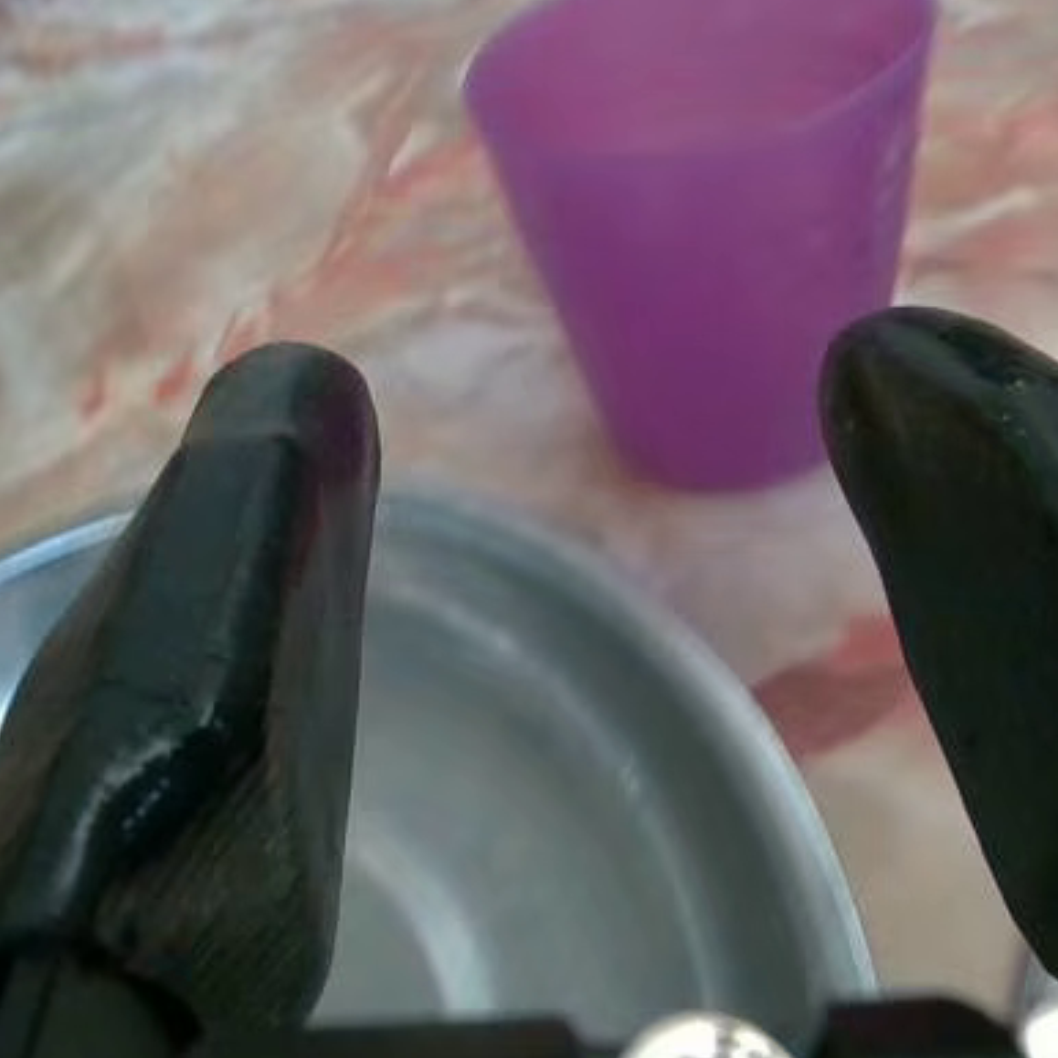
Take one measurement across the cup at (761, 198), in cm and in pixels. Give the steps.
Real span ≈ 5.9 cm
Endpoints: (547, 288), (919, 133)
Span in pixels = √((919 − 547)² + (288 − 133)²) = 403 px
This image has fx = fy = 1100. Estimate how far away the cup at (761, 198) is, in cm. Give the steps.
Depth = focal length × real span ÷ span in pixels = 1100 × 5.9 ÷ 403 = 16.1 cm
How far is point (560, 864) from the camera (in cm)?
14.6
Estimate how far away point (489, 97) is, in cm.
17.2
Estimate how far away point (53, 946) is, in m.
0.06
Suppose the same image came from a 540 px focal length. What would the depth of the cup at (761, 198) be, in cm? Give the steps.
Depth = focal length × real span ÷ span in pixels = 540 × 5.9 ÷ 403 = 7.9 cm
